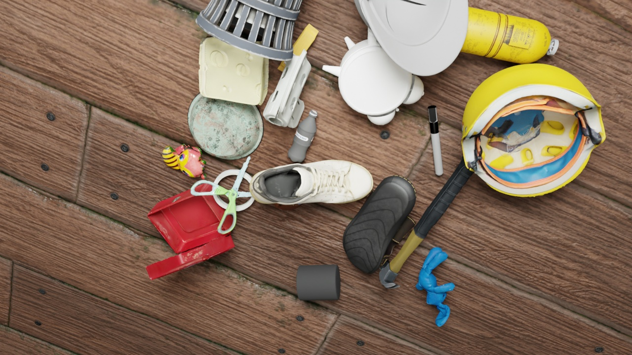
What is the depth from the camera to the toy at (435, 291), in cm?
97.8
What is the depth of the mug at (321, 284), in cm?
103.5
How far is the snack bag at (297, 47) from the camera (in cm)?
81.4
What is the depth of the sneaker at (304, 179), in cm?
85.7
